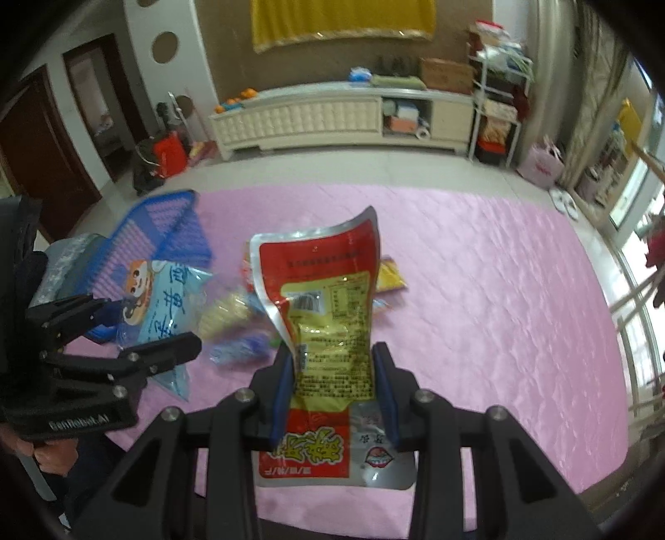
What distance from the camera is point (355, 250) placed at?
129 mm

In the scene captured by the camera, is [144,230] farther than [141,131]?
No

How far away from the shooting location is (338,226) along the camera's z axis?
5.31 inches

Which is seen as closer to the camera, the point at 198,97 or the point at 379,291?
the point at 379,291

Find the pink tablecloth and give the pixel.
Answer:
[499,312]

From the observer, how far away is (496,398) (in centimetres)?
23.8

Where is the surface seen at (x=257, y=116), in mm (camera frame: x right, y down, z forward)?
(-479, -1040, 1301)

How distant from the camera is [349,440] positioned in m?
0.091

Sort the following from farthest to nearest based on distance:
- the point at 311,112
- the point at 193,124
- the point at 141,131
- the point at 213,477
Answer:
the point at 141,131 → the point at 193,124 → the point at 311,112 → the point at 213,477

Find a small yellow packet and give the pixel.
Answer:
[391,278]

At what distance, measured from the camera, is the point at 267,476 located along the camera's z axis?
0.266 ft

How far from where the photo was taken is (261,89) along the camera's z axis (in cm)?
141.7

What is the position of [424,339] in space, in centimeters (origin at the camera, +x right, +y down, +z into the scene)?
(11.2, 7.1, 29.6)

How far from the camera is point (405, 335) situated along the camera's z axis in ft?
0.995

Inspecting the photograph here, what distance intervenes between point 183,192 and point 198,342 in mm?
305

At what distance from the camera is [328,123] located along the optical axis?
52.59 inches

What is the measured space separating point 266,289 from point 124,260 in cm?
39.2

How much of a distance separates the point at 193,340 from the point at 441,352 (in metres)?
0.267

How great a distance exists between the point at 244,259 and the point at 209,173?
149.8 centimetres
